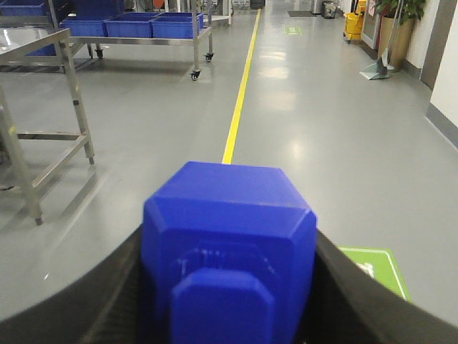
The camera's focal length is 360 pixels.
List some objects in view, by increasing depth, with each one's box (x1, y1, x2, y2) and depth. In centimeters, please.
metal rack: [0, 28, 94, 225]; 150.7 cm
dustpan: [360, 0, 404, 80]; 356.6 cm

